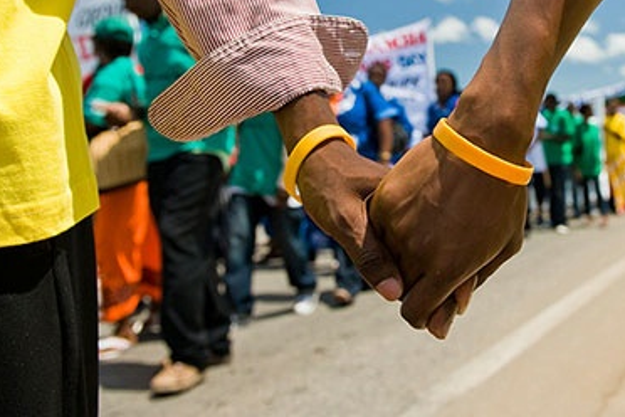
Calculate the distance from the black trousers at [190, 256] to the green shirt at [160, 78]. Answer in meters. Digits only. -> 0.78
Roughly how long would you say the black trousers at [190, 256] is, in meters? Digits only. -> 0.91
